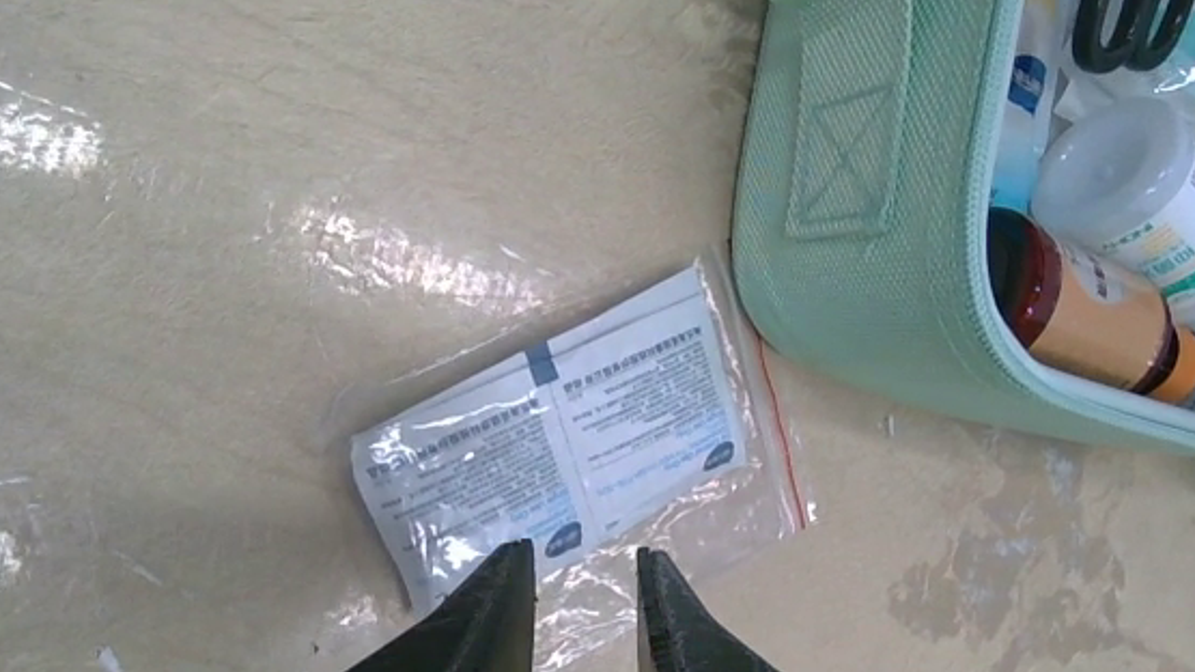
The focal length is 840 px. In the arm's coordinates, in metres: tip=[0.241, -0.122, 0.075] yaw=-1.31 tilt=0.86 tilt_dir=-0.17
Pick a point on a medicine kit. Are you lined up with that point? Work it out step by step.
Medicine kit: pixel (1069, 63)
Going straight down, the gripper lands at: (491, 513)
Error right in the image ≈ 0.182 m
Error up in the image ≈ 0.128 m
Image right, in the arm's axes = (cos(yaw), sin(yaw)) = (cos(-1.31), sin(-1.31)) = (0.258, -0.966)
Image up, in the arm's axes = (-sin(yaw), cos(yaw)) = (0.966, 0.258)
Move = error right × image right + error up × image up = 0.182 × (0.258, -0.966) + 0.128 × (0.966, 0.258) = (0.171, -0.143) m
New position = tip + move = (0.241, -0.122) + (0.171, -0.143) = (0.412, -0.265) m
Length of the move = √(0.171² + (-0.143)²) = 0.223 m
Lined up (within 0.02 m)? 0.223 ≥ 0.02, so no
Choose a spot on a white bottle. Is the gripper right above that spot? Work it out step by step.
White bottle: pixel (1129, 190)
Going straight down, the gripper lands at: (491, 513)
Error right in the image ≈ 0.181 m
Error up in the image ≈ 0.086 m
Image right, in the arm's axes = (cos(yaw), sin(yaw)) = (cos(-1.31), sin(-1.31)) = (0.258, -0.966)
Image up, in the arm's axes = (-sin(yaw), cos(yaw)) = (0.966, 0.258)
Move = error right × image right + error up × image up = 0.181 × (0.258, -0.966) + 0.086 × (0.966, 0.258) = (0.130, -0.153) m
New position = tip + move = (0.241, -0.122) + (0.130, -0.153) = (0.371, -0.275) m
Length of the move = √(0.130² + (-0.153)²) = 0.201 m
Lined up (within 0.02 m)? 0.201 ≥ 0.02, so no
